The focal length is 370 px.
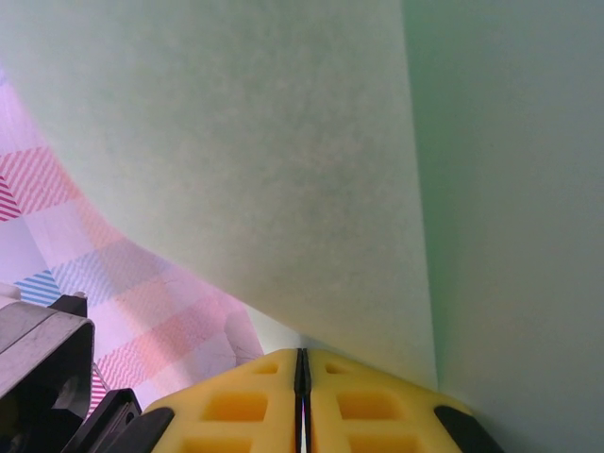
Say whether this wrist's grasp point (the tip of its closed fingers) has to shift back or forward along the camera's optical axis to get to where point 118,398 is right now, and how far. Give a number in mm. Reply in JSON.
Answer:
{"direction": "forward", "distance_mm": 69}

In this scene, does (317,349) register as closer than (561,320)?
No

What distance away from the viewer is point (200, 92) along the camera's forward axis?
0.249 ft

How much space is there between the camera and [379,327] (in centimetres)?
7.8

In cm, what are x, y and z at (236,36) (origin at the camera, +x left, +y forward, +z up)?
(1.1, 6.7, 3.5)

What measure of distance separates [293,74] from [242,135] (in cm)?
1.7

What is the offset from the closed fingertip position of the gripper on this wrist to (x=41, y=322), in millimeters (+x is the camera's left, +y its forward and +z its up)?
(72, 8, 9)

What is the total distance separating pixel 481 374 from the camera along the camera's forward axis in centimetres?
6.4

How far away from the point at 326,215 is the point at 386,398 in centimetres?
3.6

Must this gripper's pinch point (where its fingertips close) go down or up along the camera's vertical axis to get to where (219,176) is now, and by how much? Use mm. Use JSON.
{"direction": "up", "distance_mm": 46}

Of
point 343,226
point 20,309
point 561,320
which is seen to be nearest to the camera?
point 561,320

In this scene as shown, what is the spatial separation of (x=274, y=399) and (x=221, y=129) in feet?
0.17

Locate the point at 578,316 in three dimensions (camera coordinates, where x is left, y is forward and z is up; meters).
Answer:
(-0.037, 0.048, -0.012)

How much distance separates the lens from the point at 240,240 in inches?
3.43

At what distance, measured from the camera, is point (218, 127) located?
0.08 m

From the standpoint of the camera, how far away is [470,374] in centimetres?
6.6

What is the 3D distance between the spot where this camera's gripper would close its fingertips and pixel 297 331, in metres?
0.009

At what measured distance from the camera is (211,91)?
74 mm

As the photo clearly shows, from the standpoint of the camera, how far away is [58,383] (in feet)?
0.33

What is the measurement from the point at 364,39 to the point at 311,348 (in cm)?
6.7

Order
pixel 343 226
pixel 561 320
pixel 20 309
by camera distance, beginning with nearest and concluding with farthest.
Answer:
pixel 561 320, pixel 343 226, pixel 20 309

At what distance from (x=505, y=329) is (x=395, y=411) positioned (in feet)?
0.08

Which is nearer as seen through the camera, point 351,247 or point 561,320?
point 561,320

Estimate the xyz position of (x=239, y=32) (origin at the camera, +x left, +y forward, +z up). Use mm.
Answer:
(10, 66, 35)

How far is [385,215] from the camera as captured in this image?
0.216 ft

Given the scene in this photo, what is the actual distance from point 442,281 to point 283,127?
40 mm
